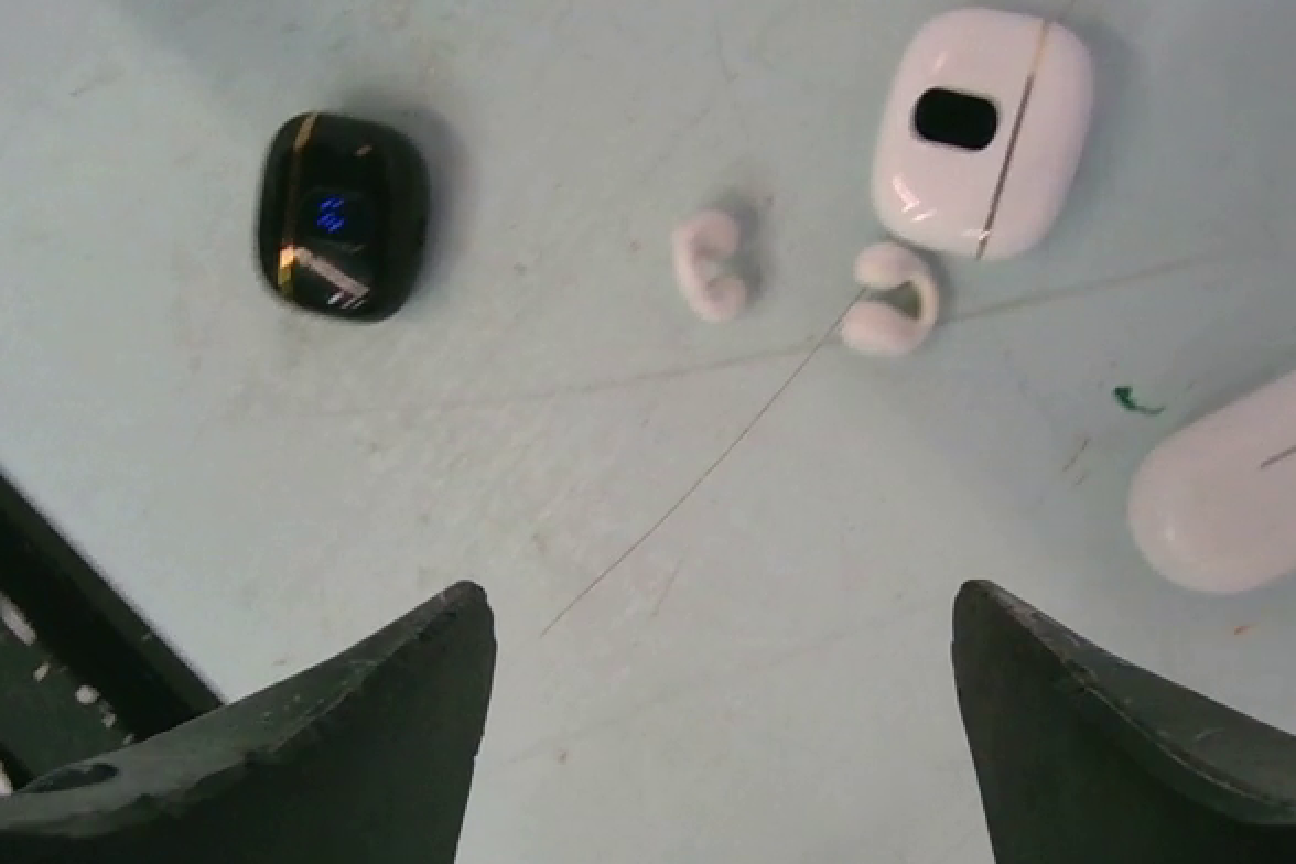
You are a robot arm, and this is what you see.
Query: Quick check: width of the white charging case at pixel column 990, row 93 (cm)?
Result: 4 centimetres
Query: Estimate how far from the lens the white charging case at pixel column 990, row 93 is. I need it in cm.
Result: 21 centimetres
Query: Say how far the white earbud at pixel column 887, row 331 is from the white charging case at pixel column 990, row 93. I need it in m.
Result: 0.06 metres
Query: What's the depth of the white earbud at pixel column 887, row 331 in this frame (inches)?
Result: 9 inches
